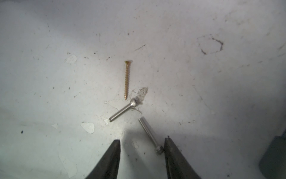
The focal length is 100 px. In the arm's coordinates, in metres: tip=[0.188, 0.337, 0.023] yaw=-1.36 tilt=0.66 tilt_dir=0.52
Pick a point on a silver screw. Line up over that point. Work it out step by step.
Silver screw: pixel (150, 136)
Spot straight below the gripper: (141, 140)
Error right in the image ≈ 0.009 m
Error up in the image ≈ 0.005 m
Image right, in the arm's axes = (cos(yaw), sin(yaw)) = (cos(-1.36), sin(-1.36)) = (0.209, -0.978)
Image up, in the arm's axes = (-sin(yaw), cos(yaw)) = (0.978, 0.209)
Move = error right × image right + error up × image up = 0.009 × (0.209, -0.978) + 0.005 × (0.978, 0.209) = (0.007, -0.008) m
Target = tip + move = (0.188, 0.337) + (0.007, -0.008) = (0.195, 0.329) m
Distance to move = √(0.007² + (-0.008)²) = 0.011 m
Lined up before the move (within 0.02 m)? 0.011 < 0.02, so yes
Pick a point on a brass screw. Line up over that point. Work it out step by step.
Brass screw: pixel (126, 79)
Spot straight below the gripper: (141, 140)
Error right in the image ≈ -0.016 m
Error up in the image ≈ 0.059 m
Image right, in the arm's axes = (cos(yaw), sin(yaw)) = (cos(-1.36), sin(-1.36)) = (0.209, -0.978)
Image up, in the arm's axes = (-sin(yaw), cos(yaw)) = (0.978, 0.209)
Move = error right × image right + error up × image up = -0.016 × (0.209, -0.978) + 0.059 × (0.978, 0.209) = (0.054, 0.028) m
Target = tip + move = (0.188, 0.337) + (0.054, 0.028) = (0.242, 0.365) m
Distance to move = √(0.054² + 0.028²) = 0.061 m
Lined up before the move (within 0.02 m)? 0.061 ≥ 0.02, so no
